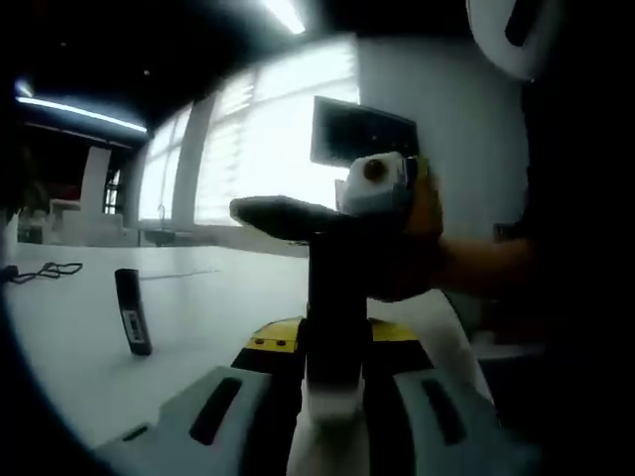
Of the two, the spot at (291, 126) and the cosmetic bottle at (334, 297), the farther is the spot at (291, 126).
The camera sees the spot at (410, 342) at a depth of 8.2 cm.
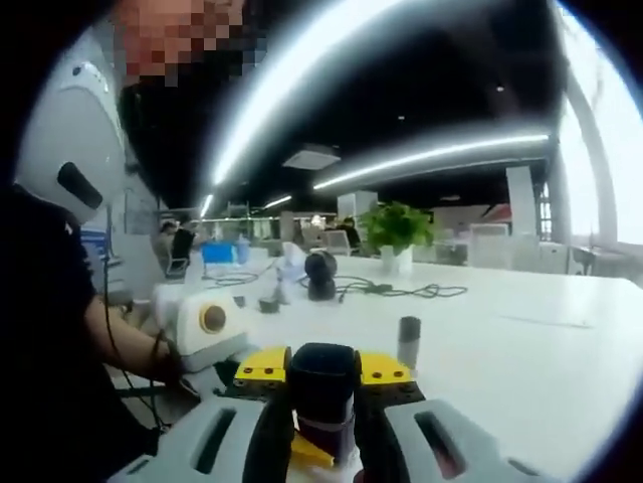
Of the two, the spot at (482, 211) and the cap at (324, 377), the farther is the spot at (482, 211).
The camera sees the spot at (225, 110) at a depth of 209.7 cm.
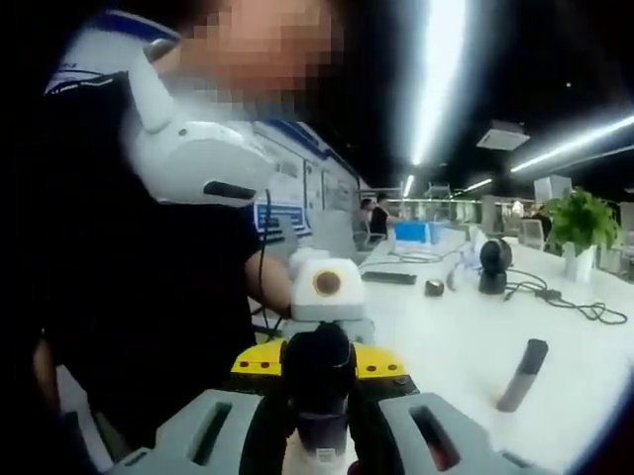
Of the two, the spot at (421, 137) and the dark rounded cap at (317, 374), the farther is the spot at (421, 137).
The camera sees the spot at (450, 120) at a depth of 248.4 cm.
